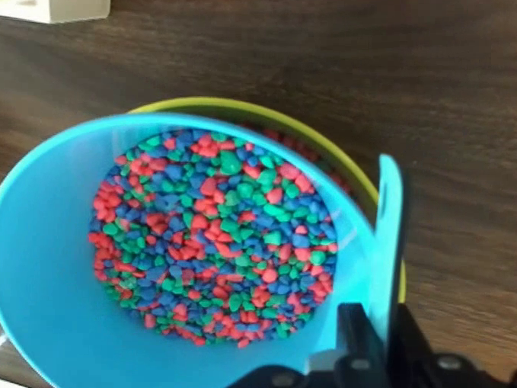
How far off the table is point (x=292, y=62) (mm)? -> It's 0 millimetres up.
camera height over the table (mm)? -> The camera is at 295 millimetres.
